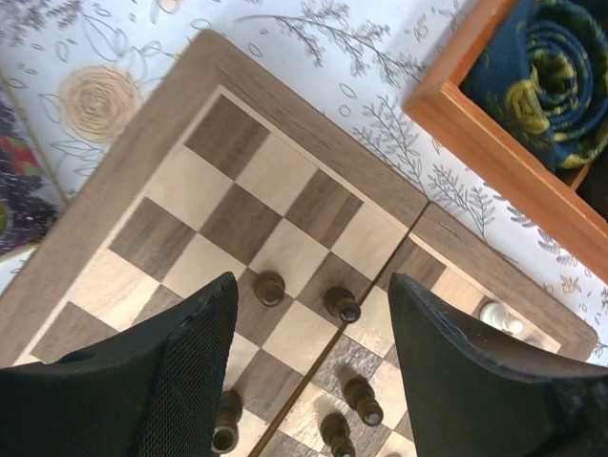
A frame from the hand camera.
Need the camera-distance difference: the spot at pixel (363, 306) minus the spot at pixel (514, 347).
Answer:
I'd say 5.5 inches.
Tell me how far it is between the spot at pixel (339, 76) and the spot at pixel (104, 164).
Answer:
Looks like 5.2 inches.
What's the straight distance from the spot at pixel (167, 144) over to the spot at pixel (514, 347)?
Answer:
Looks like 6.8 inches.
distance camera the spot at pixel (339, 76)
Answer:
The spot at pixel (339, 76) sits about 9.2 inches away.
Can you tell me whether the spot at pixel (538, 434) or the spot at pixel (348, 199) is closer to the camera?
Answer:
The spot at pixel (538, 434) is nearer.
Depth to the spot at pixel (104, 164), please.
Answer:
It's 7.7 inches away.
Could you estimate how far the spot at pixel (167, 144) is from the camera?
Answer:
About 7.8 inches from the camera.
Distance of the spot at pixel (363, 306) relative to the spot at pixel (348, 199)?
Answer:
Straight line: 2.2 inches.
